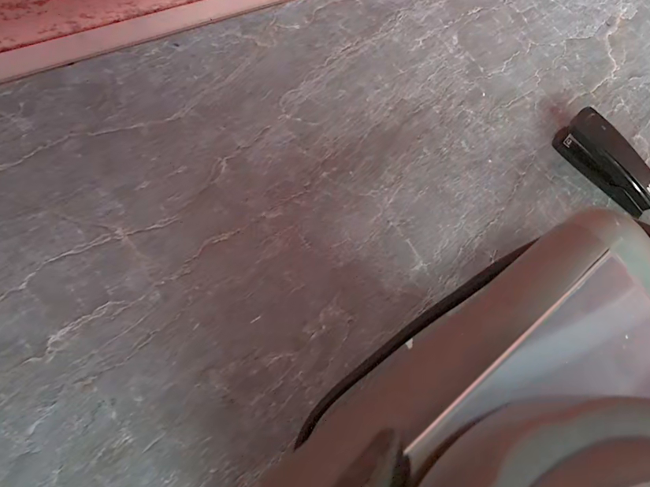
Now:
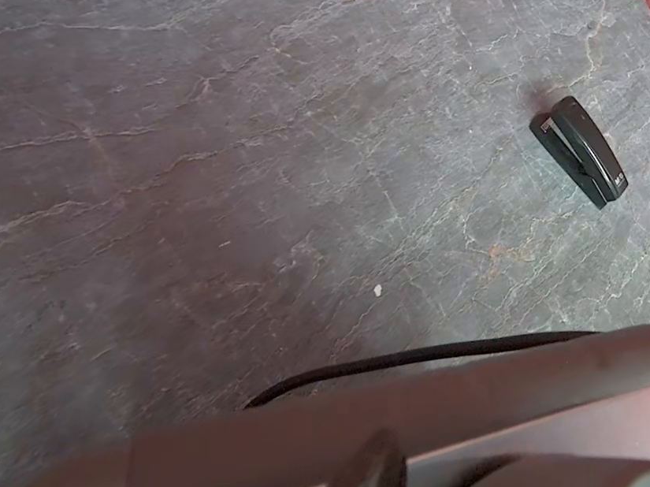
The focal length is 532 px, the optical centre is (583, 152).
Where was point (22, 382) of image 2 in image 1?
[85, 480]
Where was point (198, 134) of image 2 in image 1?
[221, 215]
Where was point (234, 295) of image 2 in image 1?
[269, 369]
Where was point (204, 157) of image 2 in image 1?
[228, 237]
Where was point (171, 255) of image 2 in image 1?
[207, 339]
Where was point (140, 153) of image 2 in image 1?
[169, 243]
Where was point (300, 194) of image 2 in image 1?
[323, 257]
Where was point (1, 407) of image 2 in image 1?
out of view
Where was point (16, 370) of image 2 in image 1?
[79, 470]
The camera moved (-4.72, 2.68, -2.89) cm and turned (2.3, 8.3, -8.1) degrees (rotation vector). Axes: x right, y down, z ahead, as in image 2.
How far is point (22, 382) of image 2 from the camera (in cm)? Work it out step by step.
Match in image 1: (85, 480)
Lens distortion: small, but non-square pixels can throw off triangulation
Estimated depth ≈ 26.7 cm
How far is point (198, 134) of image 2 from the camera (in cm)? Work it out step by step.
Match in image 1: (221, 215)
Lens distortion: small
With the camera's turn undone = (221, 215) rotated by (-2.3, -8.3, 8.1) degrees = (85, 182)
Disparity in x = 85 - 198 = -113 px
Pixels from centre = 85 - 583 = -498 px
Depth = (focal length * move right - pixels from centre * move ahead) / disparity = (532 * (-4.72) - (-498) * (-2.89)) / (-113) = (-2511.04 - 1439.22) / (-113) = -3950.26 / (-113) = 35.0 cm
